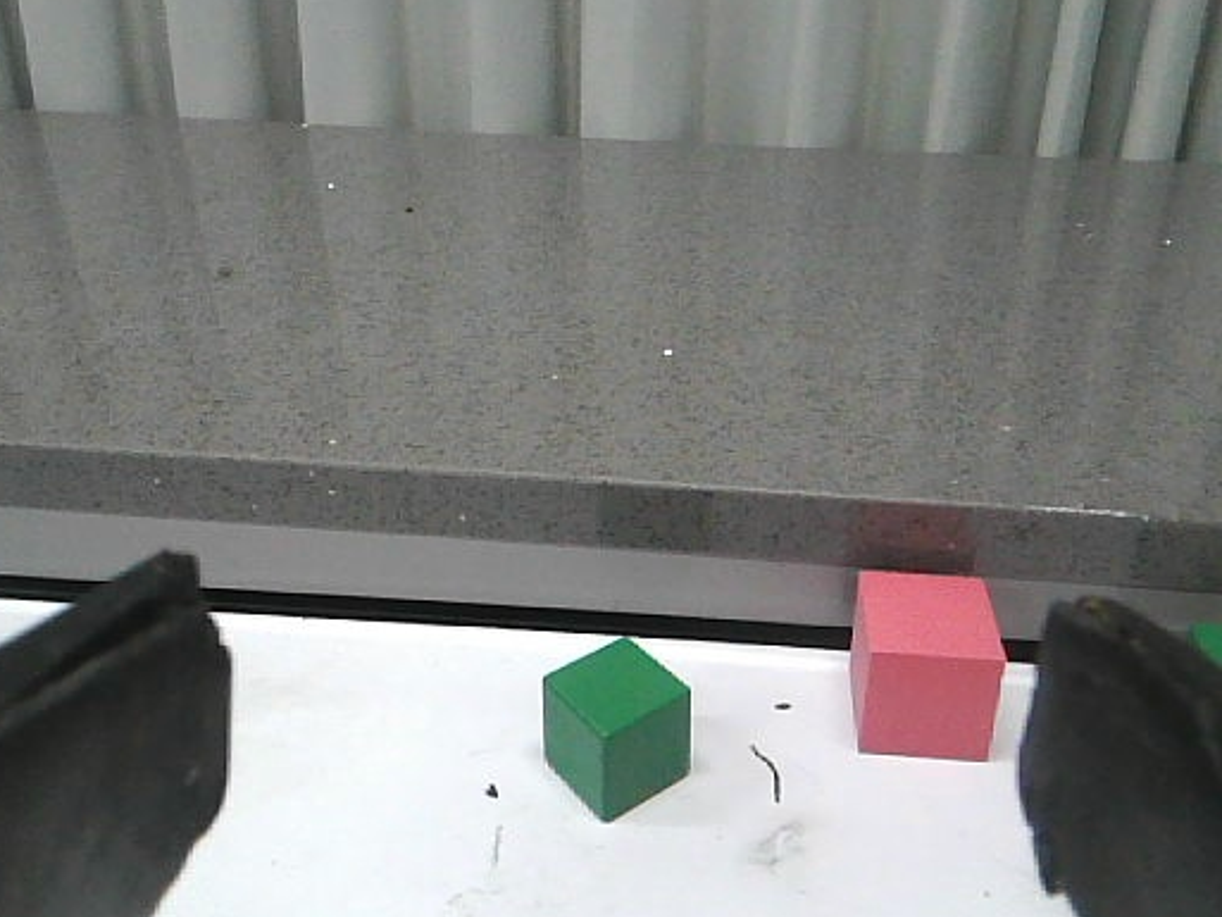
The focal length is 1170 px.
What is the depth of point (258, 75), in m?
1.177
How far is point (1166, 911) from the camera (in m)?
0.084
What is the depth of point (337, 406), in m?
0.644
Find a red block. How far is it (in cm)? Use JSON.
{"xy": [925, 658], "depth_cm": 51.8}
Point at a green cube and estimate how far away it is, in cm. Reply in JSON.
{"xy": [613, 706], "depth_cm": 50.1}
